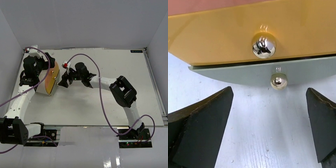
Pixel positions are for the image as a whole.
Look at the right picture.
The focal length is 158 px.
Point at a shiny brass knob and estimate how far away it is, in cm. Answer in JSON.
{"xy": [264, 45], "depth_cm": 11.6}
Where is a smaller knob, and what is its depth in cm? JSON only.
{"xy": [279, 81], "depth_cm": 17.5}
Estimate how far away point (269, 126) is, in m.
0.241
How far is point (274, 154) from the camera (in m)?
0.224
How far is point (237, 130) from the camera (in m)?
0.248
